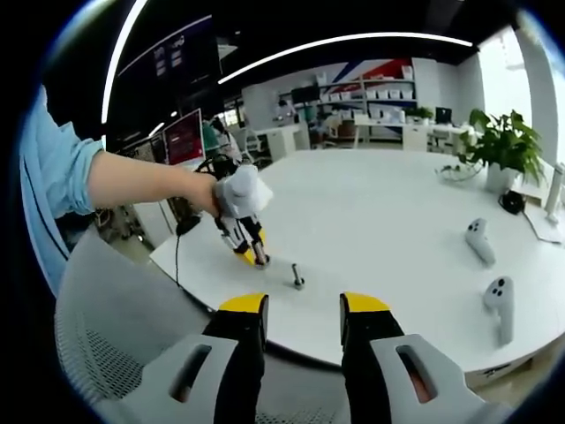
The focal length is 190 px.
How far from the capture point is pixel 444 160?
2.559 feet

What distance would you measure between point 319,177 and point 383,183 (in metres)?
0.280

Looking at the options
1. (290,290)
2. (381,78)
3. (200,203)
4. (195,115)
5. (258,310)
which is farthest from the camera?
(381,78)

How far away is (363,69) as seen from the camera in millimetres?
3895

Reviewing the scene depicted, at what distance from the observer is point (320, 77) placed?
4503mm

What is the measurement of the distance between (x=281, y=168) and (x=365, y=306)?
38.95 inches

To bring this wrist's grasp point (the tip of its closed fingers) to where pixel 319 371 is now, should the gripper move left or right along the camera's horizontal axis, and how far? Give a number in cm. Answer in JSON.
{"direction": "right", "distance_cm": 2.0}

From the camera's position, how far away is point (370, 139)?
4.805m

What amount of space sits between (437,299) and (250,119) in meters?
6.243

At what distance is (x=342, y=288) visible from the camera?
30.8cm

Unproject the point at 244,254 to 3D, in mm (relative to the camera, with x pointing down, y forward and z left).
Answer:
(80, 339, 98)

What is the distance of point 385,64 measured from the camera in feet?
11.482

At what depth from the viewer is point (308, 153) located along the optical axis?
123.6 cm

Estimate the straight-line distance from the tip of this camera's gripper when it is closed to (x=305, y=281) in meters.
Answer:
0.226

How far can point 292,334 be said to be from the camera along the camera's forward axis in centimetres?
24.7

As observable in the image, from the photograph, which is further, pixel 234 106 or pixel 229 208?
pixel 234 106

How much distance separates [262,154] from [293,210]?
3950mm

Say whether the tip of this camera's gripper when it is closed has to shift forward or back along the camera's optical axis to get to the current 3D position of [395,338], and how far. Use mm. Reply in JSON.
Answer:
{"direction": "back", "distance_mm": 76}

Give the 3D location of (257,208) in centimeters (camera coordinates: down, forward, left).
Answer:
(-0.6, 28.0, 5.9)

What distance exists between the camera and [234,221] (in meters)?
0.311

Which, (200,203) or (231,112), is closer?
(200,203)

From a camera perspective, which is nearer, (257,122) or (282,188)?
(282,188)

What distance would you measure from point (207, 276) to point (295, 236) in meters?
0.240

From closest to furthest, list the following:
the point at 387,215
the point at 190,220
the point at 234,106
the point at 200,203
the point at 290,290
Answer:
the point at 200,203
the point at 290,290
the point at 387,215
the point at 190,220
the point at 234,106

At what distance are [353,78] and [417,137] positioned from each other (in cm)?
332.5

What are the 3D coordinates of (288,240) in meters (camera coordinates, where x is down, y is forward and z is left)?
(0.069, 0.459, 0.020)

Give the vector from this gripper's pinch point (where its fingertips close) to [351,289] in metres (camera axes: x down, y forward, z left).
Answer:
(0.081, 0.175, -0.087)
